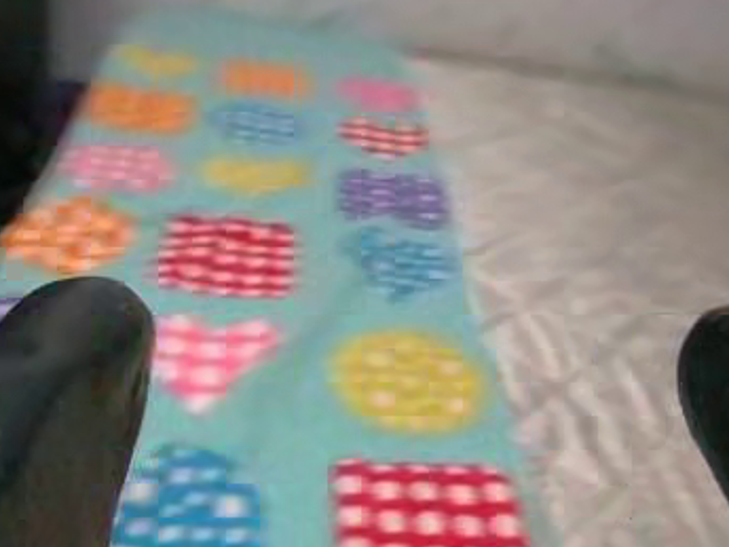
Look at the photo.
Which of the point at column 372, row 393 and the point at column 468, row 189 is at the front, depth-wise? the point at column 372, row 393
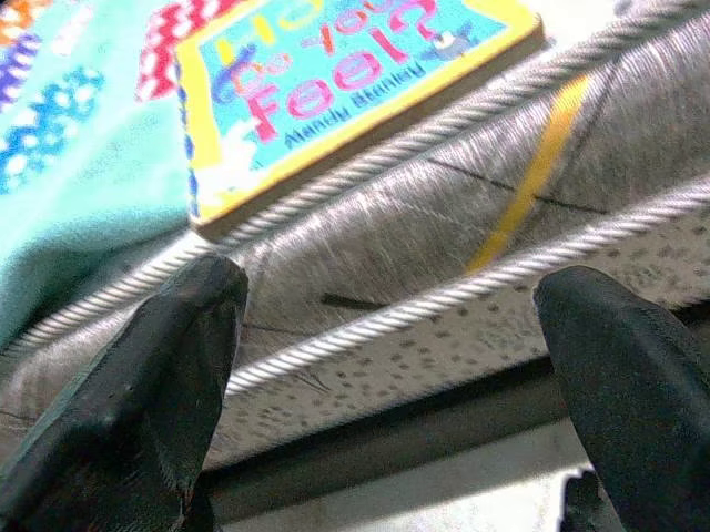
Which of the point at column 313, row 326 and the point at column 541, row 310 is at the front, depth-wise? the point at column 541, row 310
